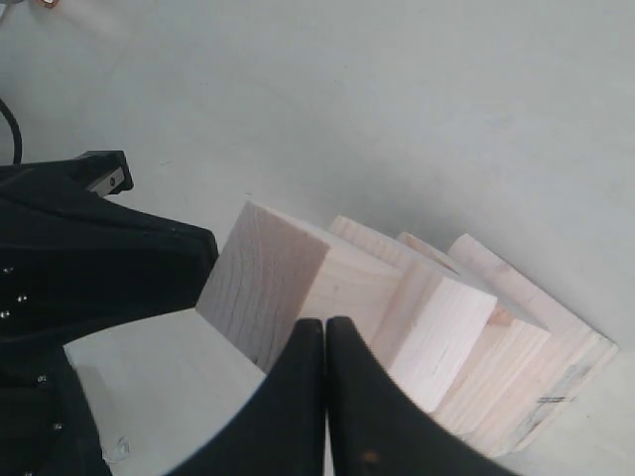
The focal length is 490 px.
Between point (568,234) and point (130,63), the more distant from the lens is point (130,63).
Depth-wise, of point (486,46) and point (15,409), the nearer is point (486,46).
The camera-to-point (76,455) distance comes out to 0.508 m.
